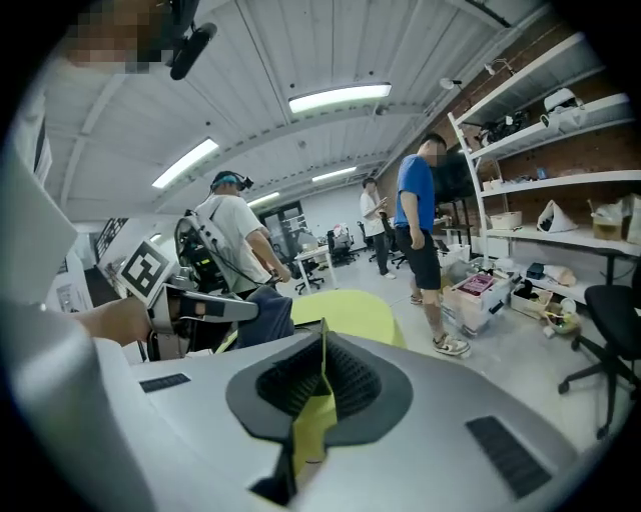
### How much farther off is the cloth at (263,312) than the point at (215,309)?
Depth difference is 0.04 m.

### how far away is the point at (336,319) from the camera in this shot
It's 0.48 m away.

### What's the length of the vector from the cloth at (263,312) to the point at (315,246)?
My estimate is 2.84 m.

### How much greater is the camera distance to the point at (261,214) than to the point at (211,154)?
Just about 3.25 m.

